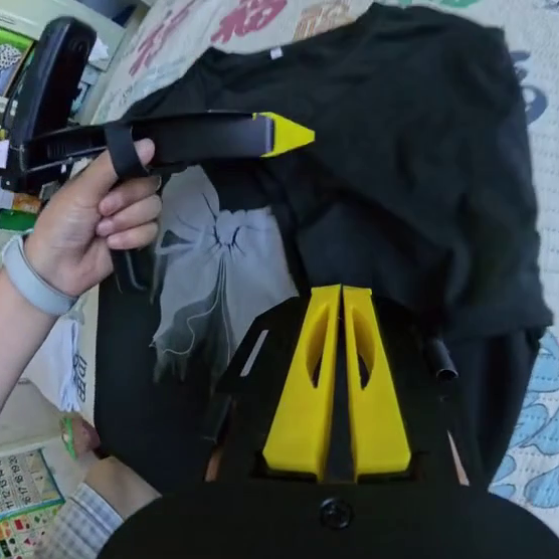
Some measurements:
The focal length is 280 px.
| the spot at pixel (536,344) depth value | 4 in |
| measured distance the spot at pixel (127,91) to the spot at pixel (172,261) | 16 in |
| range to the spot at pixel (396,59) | 6 in |
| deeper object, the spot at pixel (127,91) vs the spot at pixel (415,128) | the spot at pixel (127,91) |
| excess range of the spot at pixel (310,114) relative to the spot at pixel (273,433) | 5 in |
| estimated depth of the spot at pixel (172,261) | 11 in |
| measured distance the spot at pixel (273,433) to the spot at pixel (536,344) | 6 in |
